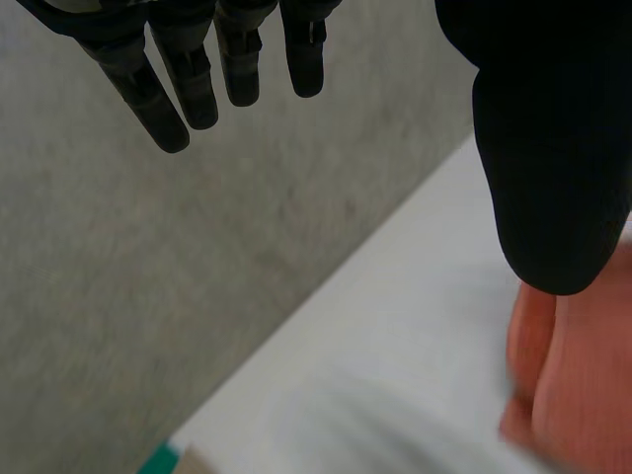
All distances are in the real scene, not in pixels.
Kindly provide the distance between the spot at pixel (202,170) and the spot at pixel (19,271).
10.9 inches
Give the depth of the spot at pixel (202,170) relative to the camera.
23.6 inches
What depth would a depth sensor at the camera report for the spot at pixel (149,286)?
22.7 inches
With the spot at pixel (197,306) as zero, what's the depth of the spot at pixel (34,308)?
-4.0 inches
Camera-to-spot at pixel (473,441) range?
12.6 inches
